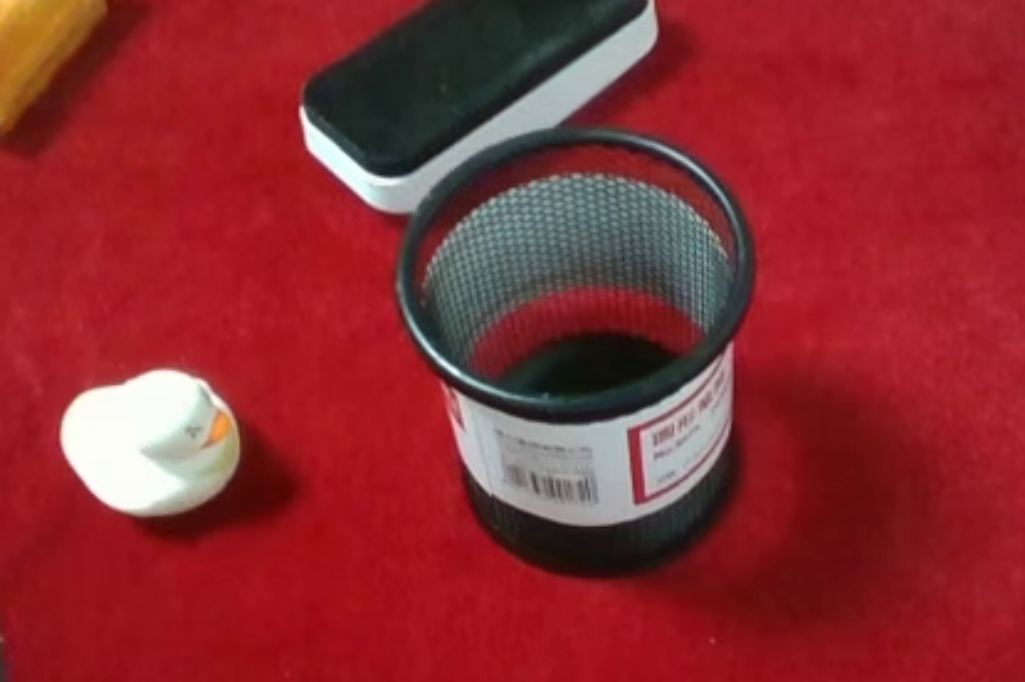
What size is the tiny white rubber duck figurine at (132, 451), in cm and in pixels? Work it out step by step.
Real size ~ 4.9 cm
Edges: (74, 469), (232, 421)
Apparent size = sqrt((232 - 74)**2 + (469 - 421)**2) = 165 px
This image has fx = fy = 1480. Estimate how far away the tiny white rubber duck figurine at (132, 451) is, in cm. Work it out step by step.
Distance from the camera = focal length * real size / apparent size = 1480 * 4.9 / 165 = 44.0 cm
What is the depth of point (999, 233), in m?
0.478
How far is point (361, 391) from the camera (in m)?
0.469
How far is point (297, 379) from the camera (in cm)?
47.4
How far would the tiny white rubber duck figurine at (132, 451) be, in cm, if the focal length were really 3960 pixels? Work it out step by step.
Distance from the camera = focal length * real size / apparent size = 3960 * 4.9 / 165 = 117.6 cm
